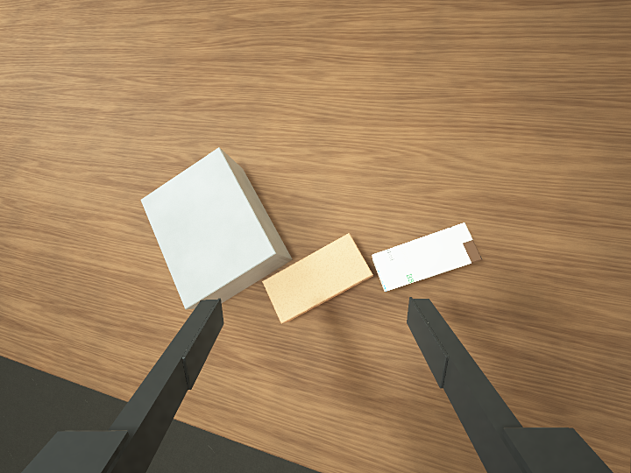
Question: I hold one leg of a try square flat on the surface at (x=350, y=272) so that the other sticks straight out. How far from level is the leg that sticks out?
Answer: 90°

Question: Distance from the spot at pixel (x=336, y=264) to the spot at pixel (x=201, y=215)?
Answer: 0.15 metres

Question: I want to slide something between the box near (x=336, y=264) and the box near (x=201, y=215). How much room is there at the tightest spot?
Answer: 0.01 metres

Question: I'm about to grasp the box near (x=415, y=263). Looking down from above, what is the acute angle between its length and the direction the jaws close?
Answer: 18°

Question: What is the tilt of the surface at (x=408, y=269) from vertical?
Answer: 90°

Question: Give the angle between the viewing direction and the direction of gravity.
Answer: 16°

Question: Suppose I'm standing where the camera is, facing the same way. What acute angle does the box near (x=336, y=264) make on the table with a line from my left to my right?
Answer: 27°

